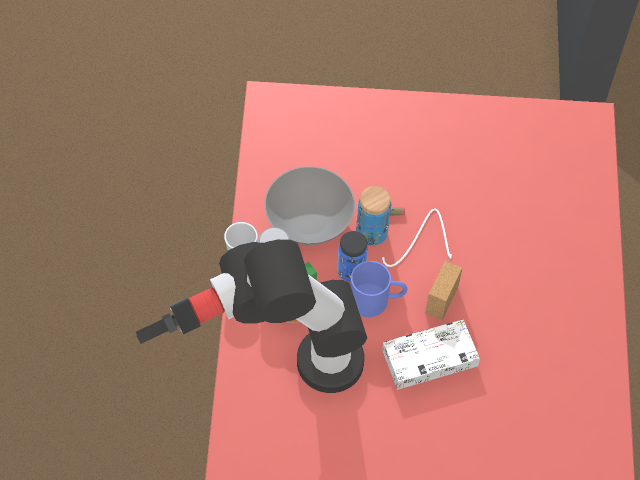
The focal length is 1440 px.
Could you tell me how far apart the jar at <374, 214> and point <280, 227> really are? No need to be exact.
approximately 22 cm
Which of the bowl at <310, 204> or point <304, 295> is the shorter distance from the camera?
point <304, 295>
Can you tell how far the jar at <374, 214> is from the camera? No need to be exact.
approximately 297 cm
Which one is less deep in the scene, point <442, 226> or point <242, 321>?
point <242, 321>
